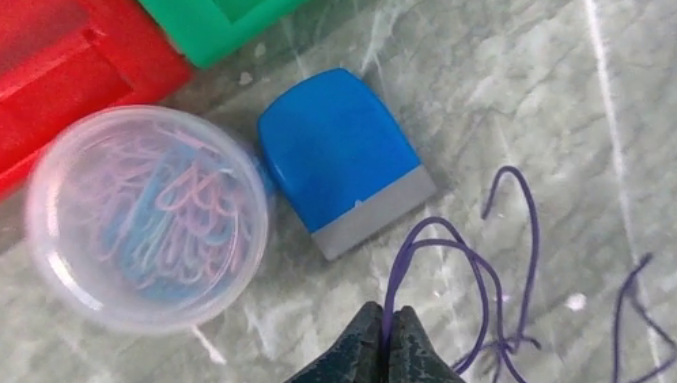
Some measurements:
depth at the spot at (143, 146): 0.165 meters
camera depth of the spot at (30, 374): 0.214 meters
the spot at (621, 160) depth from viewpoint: 0.211 meters
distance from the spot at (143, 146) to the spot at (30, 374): 0.107 meters
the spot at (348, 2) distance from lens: 0.209 meters
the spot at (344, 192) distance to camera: 0.189 meters
